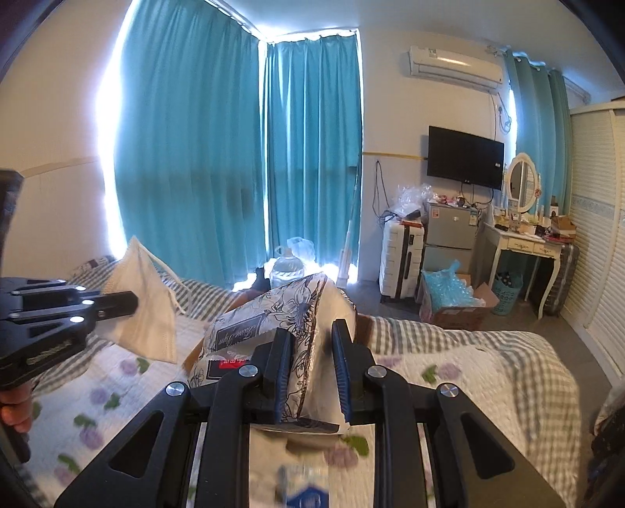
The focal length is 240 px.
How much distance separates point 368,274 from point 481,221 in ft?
3.719

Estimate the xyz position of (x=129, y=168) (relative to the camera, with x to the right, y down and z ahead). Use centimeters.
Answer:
(-89.0, -45.9, 86.1)

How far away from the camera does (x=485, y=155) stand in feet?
4.775

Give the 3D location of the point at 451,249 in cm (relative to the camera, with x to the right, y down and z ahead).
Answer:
(101.3, -9.8, 154.2)

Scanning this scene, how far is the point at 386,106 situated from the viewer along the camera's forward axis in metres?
1.635

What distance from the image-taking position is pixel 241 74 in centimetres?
148.5

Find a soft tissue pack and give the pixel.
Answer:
(281, 324)

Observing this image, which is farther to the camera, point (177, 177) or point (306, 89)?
point (306, 89)

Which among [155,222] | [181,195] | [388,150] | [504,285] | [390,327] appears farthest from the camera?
[388,150]

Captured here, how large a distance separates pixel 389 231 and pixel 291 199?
0.998 meters

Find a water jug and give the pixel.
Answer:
(287,269)

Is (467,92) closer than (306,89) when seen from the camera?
Yes

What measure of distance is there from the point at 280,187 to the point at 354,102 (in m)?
1.055

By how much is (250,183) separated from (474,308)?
193.2cm

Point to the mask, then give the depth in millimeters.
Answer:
(145, 305), 173 millimeters

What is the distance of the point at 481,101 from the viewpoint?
132.5cm

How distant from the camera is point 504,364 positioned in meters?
0.280

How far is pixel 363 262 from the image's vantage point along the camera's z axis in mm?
2161

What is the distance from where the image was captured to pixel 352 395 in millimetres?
70

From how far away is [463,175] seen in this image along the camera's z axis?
1.585 m
